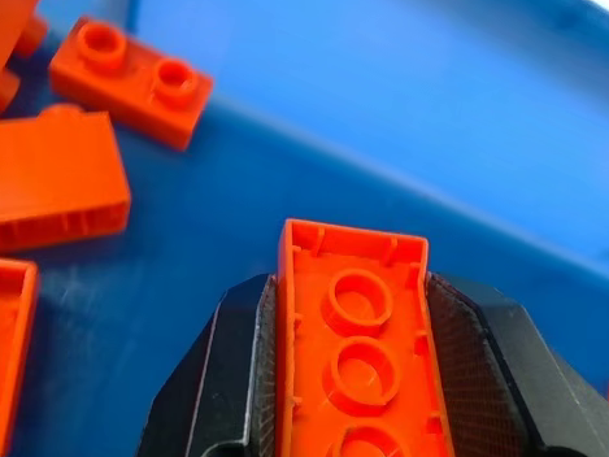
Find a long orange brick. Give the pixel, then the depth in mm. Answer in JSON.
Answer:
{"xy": [360, 386], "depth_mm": 83}

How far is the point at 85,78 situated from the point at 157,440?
0.083m

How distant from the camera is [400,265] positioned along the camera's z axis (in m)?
0.101

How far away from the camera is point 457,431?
77 millimetres

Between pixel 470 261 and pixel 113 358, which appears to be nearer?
pixel 113 358

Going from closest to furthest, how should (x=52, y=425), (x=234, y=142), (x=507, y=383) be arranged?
(x=507, y=383), (x=52, y=425), (x=234, y=142)

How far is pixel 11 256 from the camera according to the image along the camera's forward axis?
0.321 ft

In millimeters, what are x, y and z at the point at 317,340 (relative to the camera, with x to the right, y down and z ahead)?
(2, 19, 87)

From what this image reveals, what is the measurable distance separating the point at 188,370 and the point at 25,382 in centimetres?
4.2

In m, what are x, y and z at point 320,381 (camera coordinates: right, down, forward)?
(0.002, 0.025, 0.081)

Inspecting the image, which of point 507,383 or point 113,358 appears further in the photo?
point 113,358

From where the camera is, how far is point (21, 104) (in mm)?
110

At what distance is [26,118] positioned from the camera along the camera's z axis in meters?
0.109

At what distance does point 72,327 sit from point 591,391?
0.288 feet

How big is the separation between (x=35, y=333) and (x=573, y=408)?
3.51 inches

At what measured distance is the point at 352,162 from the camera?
141mm

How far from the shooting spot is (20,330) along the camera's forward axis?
8.3 centimetres

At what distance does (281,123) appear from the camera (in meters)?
0.133
